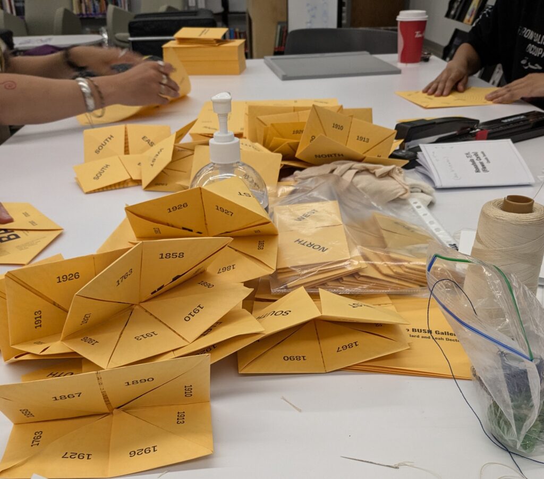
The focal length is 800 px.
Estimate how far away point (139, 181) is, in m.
1.216
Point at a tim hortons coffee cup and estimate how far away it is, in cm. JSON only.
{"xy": [410, 35], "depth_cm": 199.5}
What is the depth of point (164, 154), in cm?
119.7
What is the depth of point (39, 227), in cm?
104.4
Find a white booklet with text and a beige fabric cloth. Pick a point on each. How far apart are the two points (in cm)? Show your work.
White booklet with text: pixel (473, 164), depth ≈ 119.4 cm
Beige fabric cloth: pixel (374, 181), depth ≈ 110.5 cm
Difference across the image ≈ 16.3 cm
Depth difference = 119.4 − 110.5 = 8.9 cm
Distance = √(difference across the image² + depth difference²) = √(16.3² + 8.9²) = 18.6 cm
